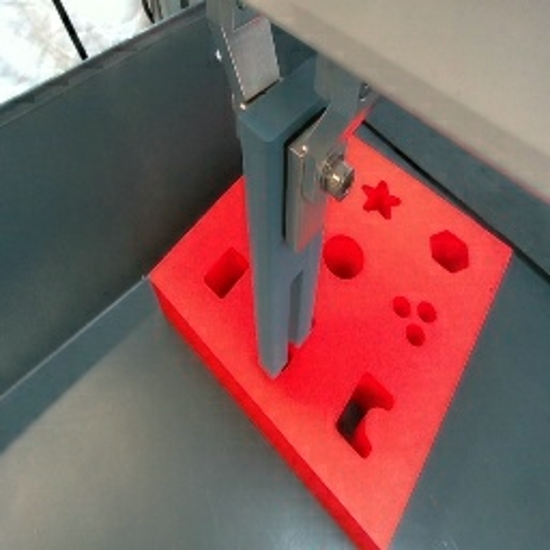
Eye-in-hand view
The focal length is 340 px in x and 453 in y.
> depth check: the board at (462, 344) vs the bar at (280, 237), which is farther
The board.
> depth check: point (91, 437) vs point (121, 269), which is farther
Point (121, 269).
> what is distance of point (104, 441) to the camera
Approximately 10.7 inches.
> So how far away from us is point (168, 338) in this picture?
Approximately 12.2 inches.
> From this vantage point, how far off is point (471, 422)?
Approximately 11.2 inches.
